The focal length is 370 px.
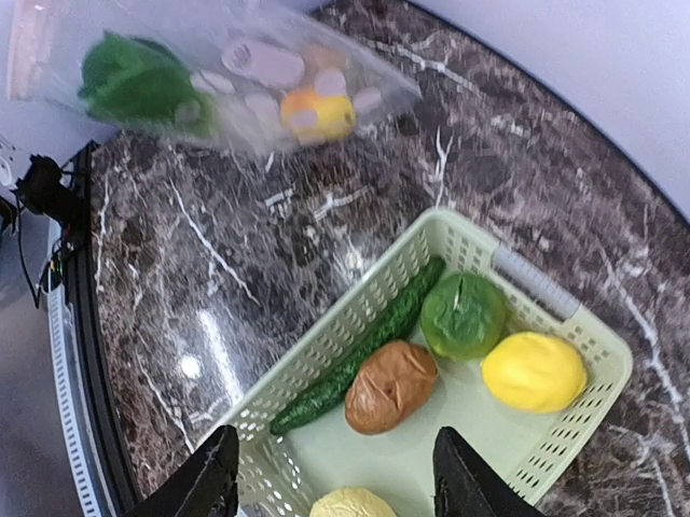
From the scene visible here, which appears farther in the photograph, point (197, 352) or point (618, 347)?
point (197, 352)

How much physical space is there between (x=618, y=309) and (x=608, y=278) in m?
0.034

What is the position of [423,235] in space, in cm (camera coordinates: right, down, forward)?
(7.4, -2.0, 30.5)

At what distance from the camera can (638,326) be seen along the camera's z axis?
0.274 metres

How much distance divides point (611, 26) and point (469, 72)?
219mm

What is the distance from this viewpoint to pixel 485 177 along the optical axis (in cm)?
38.6

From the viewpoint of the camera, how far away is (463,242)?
29.6 centimetres

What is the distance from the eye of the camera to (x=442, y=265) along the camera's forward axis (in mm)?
349

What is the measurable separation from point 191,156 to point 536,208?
19.31 inches

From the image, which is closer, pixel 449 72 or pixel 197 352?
pixel 197 352

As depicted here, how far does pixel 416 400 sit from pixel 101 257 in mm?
506

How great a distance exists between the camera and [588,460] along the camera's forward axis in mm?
243

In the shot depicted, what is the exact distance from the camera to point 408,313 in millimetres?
323

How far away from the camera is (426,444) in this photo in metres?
0.291

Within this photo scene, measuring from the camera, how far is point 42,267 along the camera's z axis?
54.9cm

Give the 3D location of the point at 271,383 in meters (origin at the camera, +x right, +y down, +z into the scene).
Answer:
(-0.050, 0.098, 0.277)

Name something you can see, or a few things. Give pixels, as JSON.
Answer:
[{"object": "dark green cucumber", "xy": [356, 361]}]

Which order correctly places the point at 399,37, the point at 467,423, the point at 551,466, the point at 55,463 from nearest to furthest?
the point at 551,466, the point at 467,423, the point at 55,463, the point at 399,37
